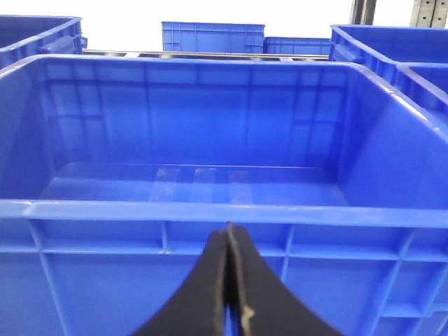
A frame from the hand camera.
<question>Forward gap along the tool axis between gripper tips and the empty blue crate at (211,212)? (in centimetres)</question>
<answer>5.5</answer>
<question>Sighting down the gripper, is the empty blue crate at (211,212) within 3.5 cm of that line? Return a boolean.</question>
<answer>true</answer>
